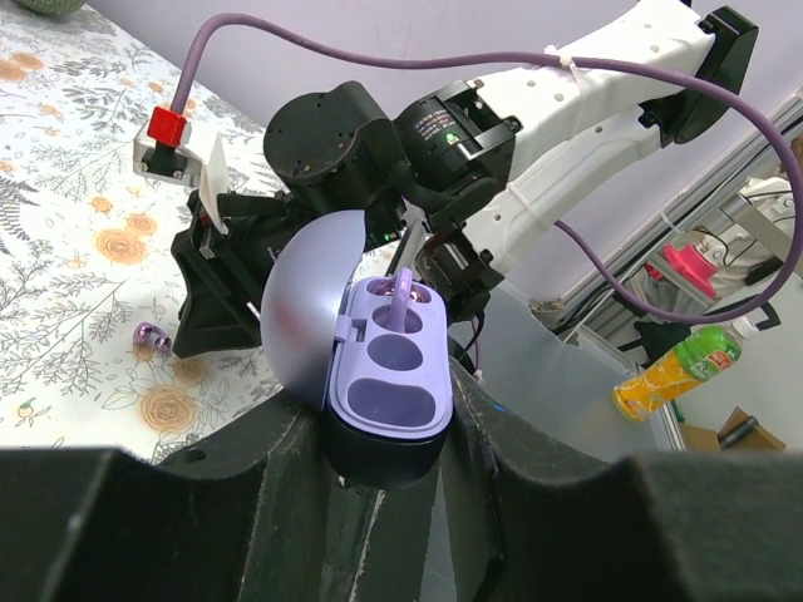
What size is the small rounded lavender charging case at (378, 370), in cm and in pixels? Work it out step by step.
Real size ≈ 5.9 cm
Opposite edges: (294, 235), (435, 461)
Apparent size = √((435 − 294)² + (461 − 235)²) = 266 px
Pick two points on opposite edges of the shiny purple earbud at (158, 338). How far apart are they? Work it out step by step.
Real size ≈ 2.9 cm
Opposite edges: (136, 330), (171, 344)
Apparent size = √((171 − 136)² + (344 − 330)²) = 38 px
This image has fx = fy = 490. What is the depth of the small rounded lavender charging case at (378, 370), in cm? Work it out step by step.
Distance = focal length × real size ÷ apparent size = 490 × 5.9 ÷ 266 = 10.9 cm
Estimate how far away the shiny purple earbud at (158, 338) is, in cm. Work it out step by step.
Distance = focal length × real size ÷ apparent size = 490 × 2.9 ÷ 38 = 37.4 cm
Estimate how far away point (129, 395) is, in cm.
36.1
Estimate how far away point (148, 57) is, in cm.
70.1
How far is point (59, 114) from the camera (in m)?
0.518
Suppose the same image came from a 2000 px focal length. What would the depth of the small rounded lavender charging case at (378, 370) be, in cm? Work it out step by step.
Distance = focal length × real size ÷ apparent size = 2000 × 5.9 ÷ 266 = 44.4 cm
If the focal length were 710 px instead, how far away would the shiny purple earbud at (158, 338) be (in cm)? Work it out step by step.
Distance = focal length × real size ÷ apparent size = 710 × 2.9 ÷ 38 = 54.2 cm
